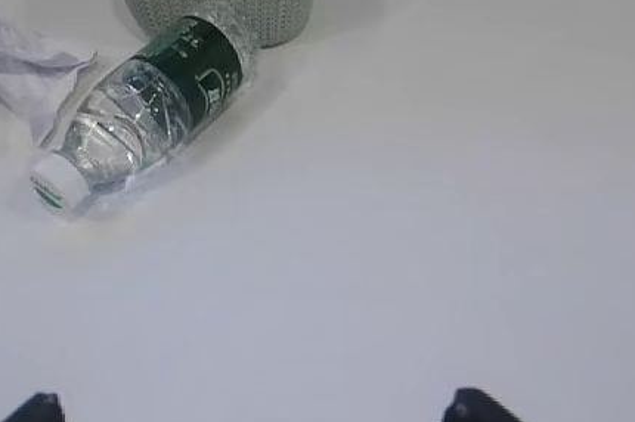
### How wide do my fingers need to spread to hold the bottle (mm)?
58

